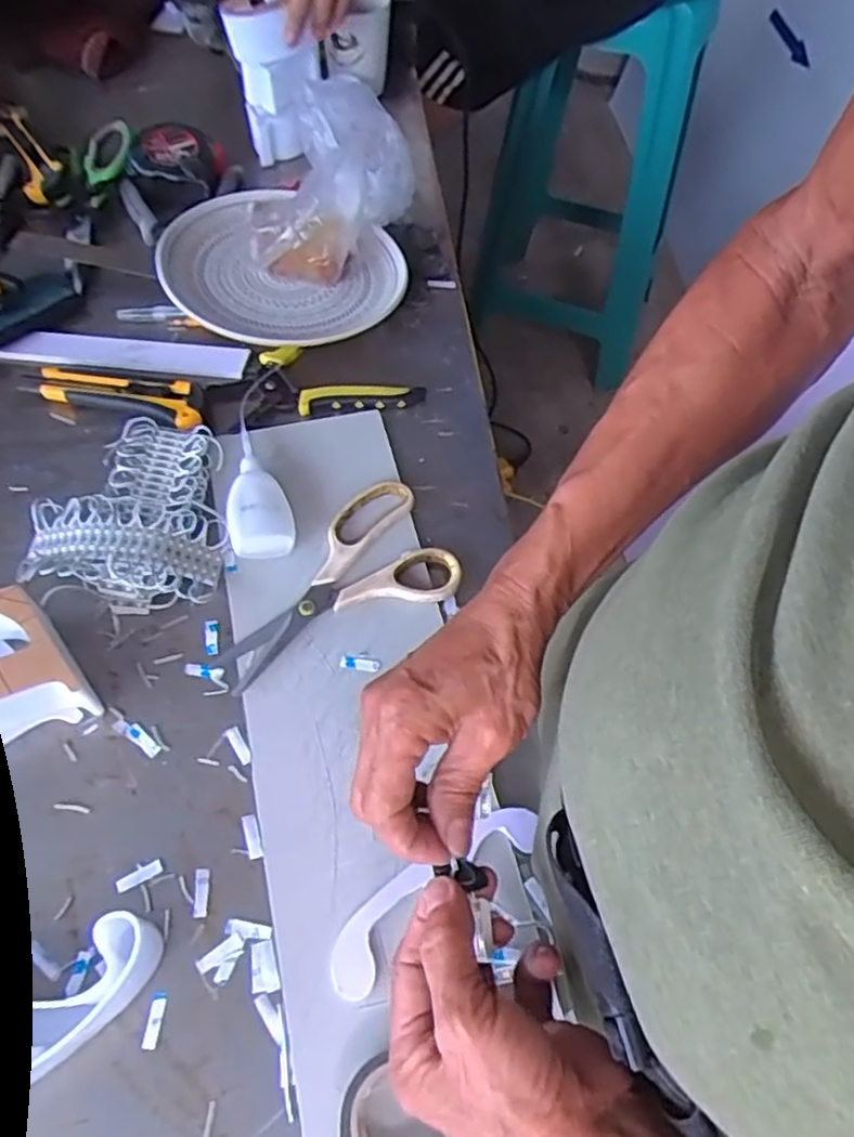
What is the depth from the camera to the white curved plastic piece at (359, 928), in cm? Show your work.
Opposite edges: (332, 984), (527, 809)
Physical size across the view: about 14.7 cm
Apparent size = sqrt((527 - 332)^2 + (984 - 809)^2) = 262 px
Focal length: about 740 px
Distance from the camera = focal length * physical size / apparent size = 740 * 14.7 / 262 = 41.5 cm
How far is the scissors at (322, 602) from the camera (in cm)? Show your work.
Opposite edges: (233, 694), (444, 549)
Physical size across the view: about 17.9 cm
Apparent size = sqrt((444 - 233)^2 + (694 - 549)^2) = 256 px
Distance from the camera = focal length * physical size / apparent size = 740 * 17.9 / 256 = 51.7 cm
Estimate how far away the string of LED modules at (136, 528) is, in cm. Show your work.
Opposite edges: (27, 551), (229, 551)
Physical size across the view: about 14.4 cm
Apparent size = 229 - 27 = 202 px
Distance from the camera = focal length * physical size / apparent size = 740 * 14.4 / 202 = 52.8 cm
